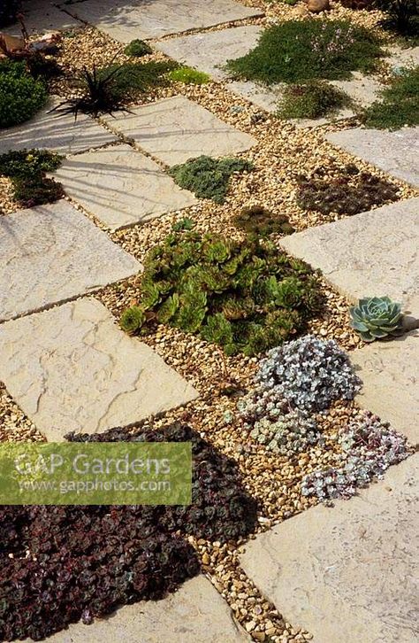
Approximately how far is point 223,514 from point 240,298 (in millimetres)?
1493

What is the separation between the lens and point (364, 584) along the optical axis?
3.22 metres

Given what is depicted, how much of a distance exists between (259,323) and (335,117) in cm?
266

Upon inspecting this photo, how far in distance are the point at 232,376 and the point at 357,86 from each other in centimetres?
366

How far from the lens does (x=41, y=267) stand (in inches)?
196

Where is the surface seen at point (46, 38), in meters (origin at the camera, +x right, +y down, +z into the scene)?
(-1.49, -2.58, 7.69)

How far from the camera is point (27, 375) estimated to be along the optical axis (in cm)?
424

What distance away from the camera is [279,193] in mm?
5672

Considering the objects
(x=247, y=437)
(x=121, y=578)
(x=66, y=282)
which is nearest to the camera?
(x=121, y=578)

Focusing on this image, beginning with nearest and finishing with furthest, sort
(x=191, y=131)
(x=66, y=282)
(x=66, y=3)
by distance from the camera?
(x=66, y=282) → (x=191, y=131) → (x=66, y=3)

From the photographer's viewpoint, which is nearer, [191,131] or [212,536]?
[212,536]

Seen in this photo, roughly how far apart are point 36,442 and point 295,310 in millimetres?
1553

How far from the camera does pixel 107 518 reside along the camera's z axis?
3453 mm

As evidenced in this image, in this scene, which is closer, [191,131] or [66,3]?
[191,131]

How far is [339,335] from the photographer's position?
4512 millimetres

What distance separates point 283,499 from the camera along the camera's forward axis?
11.8 feet

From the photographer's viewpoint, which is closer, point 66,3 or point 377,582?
point 377,582

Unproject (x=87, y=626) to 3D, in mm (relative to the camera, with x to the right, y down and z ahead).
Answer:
(-450, 1118, 3092)

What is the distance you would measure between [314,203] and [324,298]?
98 centimetres

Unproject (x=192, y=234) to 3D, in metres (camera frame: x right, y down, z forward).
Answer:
(-0.11, -0.53, 5.15)

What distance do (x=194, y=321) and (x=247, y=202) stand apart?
1360mm

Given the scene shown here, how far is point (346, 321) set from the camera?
459 cm

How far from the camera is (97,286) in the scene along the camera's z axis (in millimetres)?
4852
